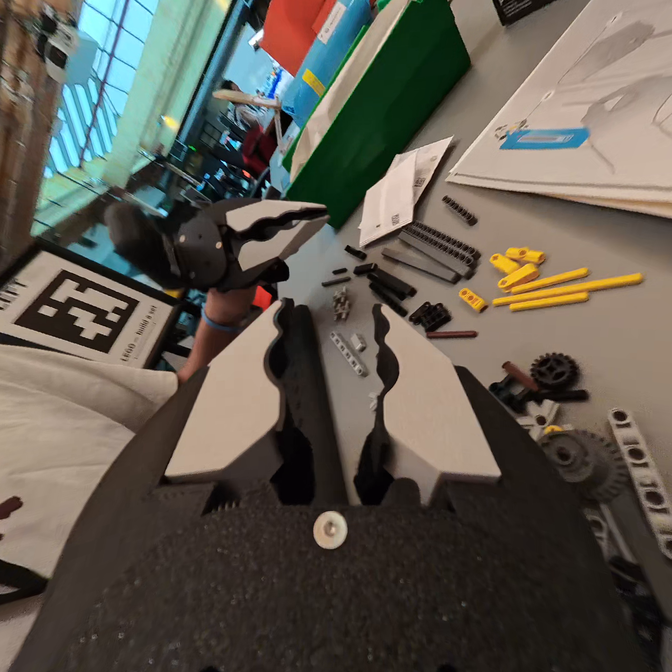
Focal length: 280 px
(1) Camera distance of the spot at pixel (46, 86)?
Solution: approximately 3.60m
(2) From the spot at pixel (223, 72), how far is the spot at pixel (613, 95)?
Solution: approximately 6.23m
(3) Please tell me the depth of the spot at pixel (90, 116) as seen from the camera.
Solution: approximately 4.63m
(4) Pick the nearer of the spot at pixel (140, 51) and the spot at pixel (613, 95).
Solution: the spot at pixel (613, 95)
(5) Find the distance between the spot at pixel (223, 72) and the camera.
Solution: approximately 4.50m
